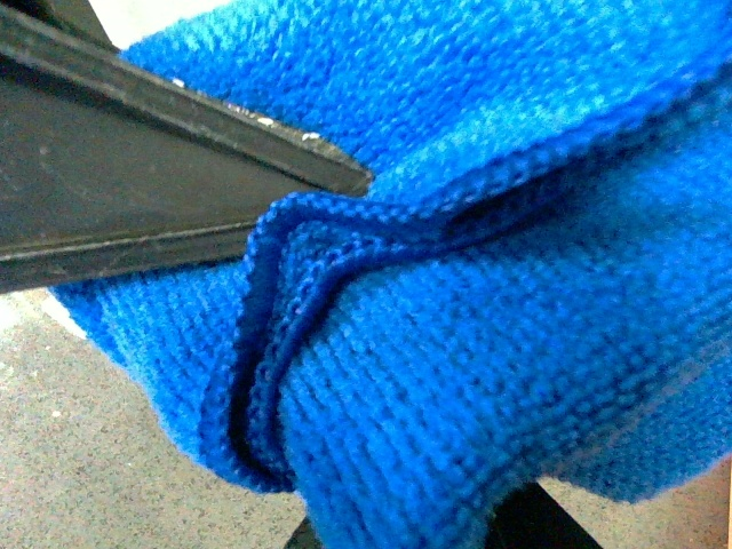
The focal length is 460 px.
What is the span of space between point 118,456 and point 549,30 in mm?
444

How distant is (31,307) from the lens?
1.803 feet

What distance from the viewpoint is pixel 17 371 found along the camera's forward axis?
47.2 centimetres

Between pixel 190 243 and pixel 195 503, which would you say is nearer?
pixel 190 243

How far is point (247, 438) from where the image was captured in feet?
0.20

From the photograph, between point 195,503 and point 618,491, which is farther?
point 195,503

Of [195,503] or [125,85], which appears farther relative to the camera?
[195,503]

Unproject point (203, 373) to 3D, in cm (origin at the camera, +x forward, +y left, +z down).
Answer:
(6.4, 2.3, 1.3)

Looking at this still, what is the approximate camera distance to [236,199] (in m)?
0.07

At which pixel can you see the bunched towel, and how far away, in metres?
(492, 344), 0.055 metres

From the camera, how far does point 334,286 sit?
0.200ft

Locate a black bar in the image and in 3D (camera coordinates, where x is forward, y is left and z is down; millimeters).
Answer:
[137,173], at (70, 35, -17)

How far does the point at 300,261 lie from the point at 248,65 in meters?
0.04

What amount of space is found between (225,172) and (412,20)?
37mm

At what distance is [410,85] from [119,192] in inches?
1.88

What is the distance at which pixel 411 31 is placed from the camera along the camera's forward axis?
7.0 cm

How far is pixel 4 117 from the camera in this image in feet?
0.21

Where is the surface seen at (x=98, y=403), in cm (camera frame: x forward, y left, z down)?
(43.0, 25.5, 11.7)

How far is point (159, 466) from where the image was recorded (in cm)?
38.0
